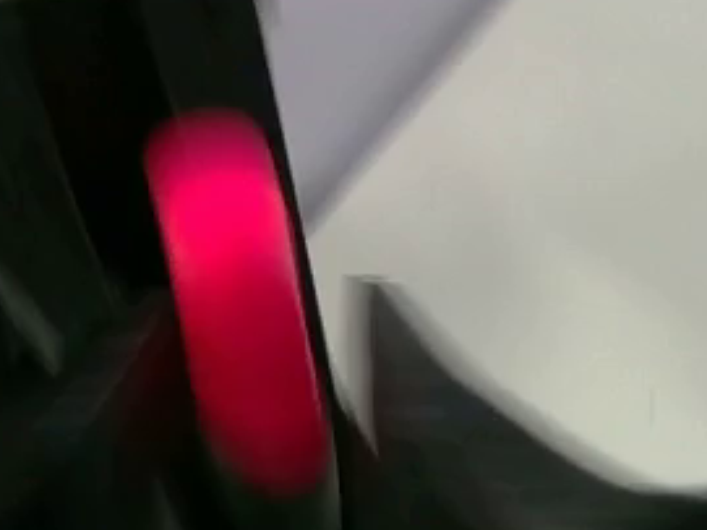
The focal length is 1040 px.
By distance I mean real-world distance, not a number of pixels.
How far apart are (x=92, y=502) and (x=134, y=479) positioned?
1.8 centimetres

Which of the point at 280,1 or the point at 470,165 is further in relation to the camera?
the point at 280,1

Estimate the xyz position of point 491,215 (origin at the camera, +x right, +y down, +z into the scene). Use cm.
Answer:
(7.3, -2.7, 55.3)

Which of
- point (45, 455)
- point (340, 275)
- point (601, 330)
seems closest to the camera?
point (45, 455)

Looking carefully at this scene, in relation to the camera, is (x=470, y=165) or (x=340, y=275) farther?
(x=340, y=275)

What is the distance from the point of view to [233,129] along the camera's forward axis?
0.582 ft

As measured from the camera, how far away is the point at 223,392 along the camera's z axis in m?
0.13

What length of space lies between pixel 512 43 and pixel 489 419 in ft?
1.85

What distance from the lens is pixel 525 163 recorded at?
1.817 feet

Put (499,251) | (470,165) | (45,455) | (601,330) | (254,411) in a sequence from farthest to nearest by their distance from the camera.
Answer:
(470,165) → (499,251) → (601,330) → (254,411) → (45,455)

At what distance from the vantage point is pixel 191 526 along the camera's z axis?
0.494 feet

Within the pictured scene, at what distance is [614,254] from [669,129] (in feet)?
0.23

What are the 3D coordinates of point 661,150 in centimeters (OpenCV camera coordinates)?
(14.2, -5.4, 48.2)

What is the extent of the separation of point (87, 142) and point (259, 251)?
0.195 feet

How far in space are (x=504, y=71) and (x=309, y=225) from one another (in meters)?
0.17

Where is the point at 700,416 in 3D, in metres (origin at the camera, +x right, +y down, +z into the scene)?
(0.127, 0.055, 0.391)

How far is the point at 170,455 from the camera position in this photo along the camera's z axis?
126 mm

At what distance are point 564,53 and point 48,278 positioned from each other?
0.47 m

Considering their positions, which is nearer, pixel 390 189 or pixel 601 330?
pixel 601 330

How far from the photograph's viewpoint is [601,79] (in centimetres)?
54.5

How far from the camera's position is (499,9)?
2.193ft

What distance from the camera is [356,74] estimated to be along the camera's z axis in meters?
0.72

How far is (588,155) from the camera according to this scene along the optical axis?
52.0 cm
